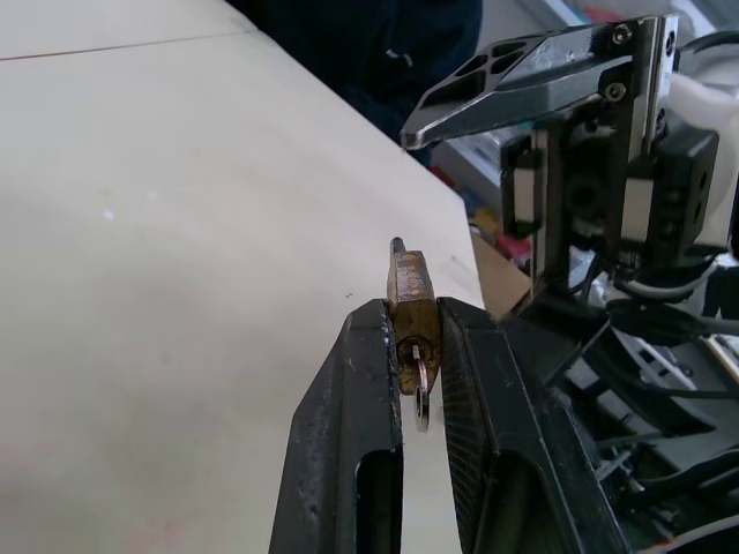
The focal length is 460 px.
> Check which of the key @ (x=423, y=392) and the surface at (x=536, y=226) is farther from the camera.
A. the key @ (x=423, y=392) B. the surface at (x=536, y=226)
B. the surface at (x=536, y=226)
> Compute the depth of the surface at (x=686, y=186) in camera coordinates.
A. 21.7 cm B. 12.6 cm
B. 12.6 cm
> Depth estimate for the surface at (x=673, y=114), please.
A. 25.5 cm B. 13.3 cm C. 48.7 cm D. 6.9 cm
B. 13.3 cm
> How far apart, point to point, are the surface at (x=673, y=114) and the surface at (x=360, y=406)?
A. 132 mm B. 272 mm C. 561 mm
A. 132 mm
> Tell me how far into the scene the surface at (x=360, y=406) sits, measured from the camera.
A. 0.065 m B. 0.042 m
A. 0.065 m
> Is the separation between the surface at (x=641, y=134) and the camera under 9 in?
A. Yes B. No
A. Yes
